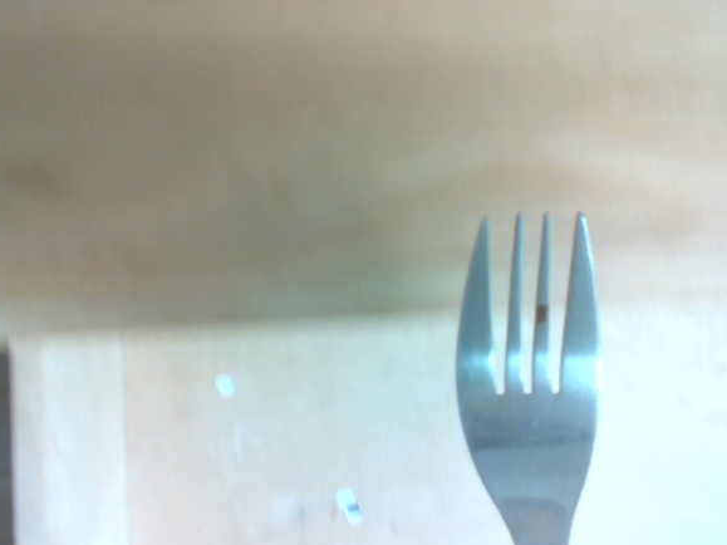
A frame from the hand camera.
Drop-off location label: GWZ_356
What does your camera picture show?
It shows a metal fork with four tines in front of a pale, wood-like surface with a few small whitish specks on it.
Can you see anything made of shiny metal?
Yes, a fork.
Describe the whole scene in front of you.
A silver-coloured metal fork with four tines comes in from the bottom right, pointing toward the top of the view, with a small brown spot on one tine. Behind it is a pale, wood-like surface with a darker, blurry wood-grained area above it. A couple of small whitish specks lie on the pale surface to the left of the fork.
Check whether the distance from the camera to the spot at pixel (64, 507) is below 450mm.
Yes.
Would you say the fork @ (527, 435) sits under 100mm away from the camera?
No.
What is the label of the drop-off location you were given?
The drop-off location label is GWZ_356.
